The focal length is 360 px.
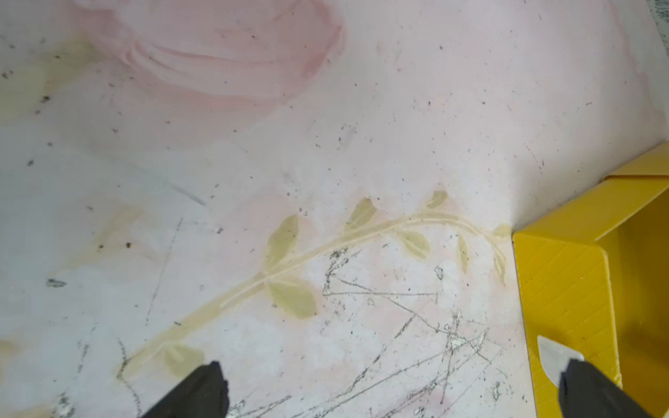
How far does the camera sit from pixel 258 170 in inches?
6.80

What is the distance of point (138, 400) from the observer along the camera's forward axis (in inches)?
6.32

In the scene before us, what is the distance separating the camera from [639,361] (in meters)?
0.334

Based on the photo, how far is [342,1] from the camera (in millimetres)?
184

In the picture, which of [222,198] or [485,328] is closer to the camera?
[222,198]

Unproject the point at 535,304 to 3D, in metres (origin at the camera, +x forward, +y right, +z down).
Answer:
(0.259, 0.155, 0.068)

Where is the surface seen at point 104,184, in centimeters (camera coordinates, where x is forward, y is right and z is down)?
(14.9, -8.3, -0.9)

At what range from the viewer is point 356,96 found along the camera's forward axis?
0.192 metres

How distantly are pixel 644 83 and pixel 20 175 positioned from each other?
1.747 ft

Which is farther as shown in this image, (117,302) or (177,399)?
(117,302)

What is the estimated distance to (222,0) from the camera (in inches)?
6.28

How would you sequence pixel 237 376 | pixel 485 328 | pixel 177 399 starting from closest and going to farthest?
1. pixel 177 399
2. pixel 237 376
3. pixel 485 328

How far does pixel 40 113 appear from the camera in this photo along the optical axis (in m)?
0.139

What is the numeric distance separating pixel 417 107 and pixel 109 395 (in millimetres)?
190

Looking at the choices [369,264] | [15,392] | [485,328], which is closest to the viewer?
[15,392]

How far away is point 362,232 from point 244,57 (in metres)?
0.100

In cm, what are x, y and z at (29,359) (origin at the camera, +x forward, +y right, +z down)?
(14.5, -10.1, 4.7)

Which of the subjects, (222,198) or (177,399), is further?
(222,198)

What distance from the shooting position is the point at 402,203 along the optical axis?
21.2 centimetres

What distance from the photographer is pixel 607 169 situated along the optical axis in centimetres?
32.9

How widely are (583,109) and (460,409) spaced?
269mm

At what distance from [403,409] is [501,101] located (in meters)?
0.207

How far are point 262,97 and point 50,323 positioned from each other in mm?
109
